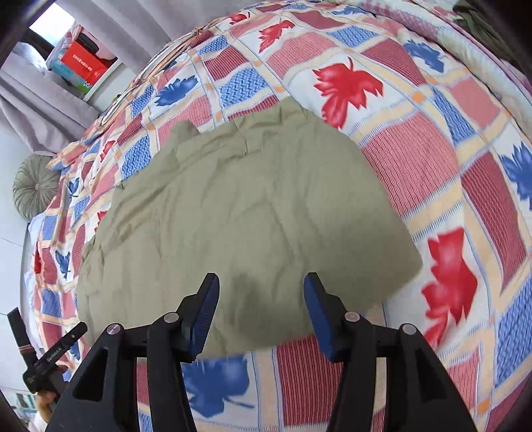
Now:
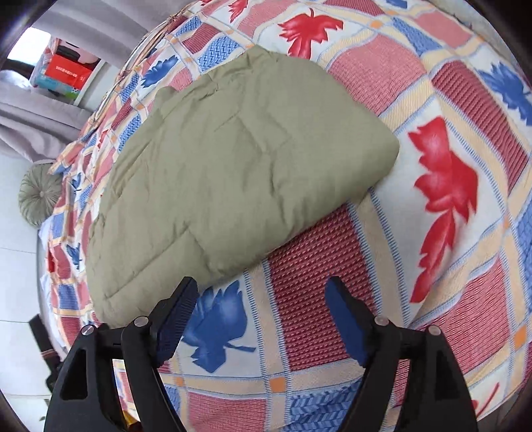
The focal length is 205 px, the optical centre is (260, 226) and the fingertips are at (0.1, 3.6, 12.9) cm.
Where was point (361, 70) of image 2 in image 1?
[397, 155]
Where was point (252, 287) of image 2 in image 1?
[257, 361]
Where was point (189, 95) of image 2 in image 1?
[211, 144]
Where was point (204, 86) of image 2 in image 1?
[229, 136]
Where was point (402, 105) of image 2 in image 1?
[429, 206]
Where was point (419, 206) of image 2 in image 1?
[419, 311]
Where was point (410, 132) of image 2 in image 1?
[430, 239]
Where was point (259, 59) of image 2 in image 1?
[293, 117]
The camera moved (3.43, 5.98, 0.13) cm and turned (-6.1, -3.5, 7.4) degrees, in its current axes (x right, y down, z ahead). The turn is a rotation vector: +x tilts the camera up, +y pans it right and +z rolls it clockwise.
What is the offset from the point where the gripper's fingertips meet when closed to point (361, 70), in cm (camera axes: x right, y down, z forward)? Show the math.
In image 1: (397, 155)
Lens distortion: too large to triangulate
Estimated depth ~ 15.4 cm
Right of the camera ~ 11.1 cm
Down from the camera ~ -17.2 cm
Offset = (right, down, depth) - fingertips = (11.1, -17.2, 15.4) - (0.1, 3.6, 12.9) = (11.0, -20.8, 2.5) cm
Between the fingers? no
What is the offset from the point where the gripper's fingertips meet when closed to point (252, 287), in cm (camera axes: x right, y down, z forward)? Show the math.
In image 1: (257, 361)
Lens distortion: too large to triangulate
Estimated depth ~ 20.1 cm
Right of the camera ~ -0.9 cm
Down from the camera ~ 6.1 cm
Offset = (right, down, depth) - fingertips = (-0.9, 6.1, 20.1) - (0.1, 3.6, 12.9) = (-1.0, 2.5, 7.2) cm
Between the fingers? no
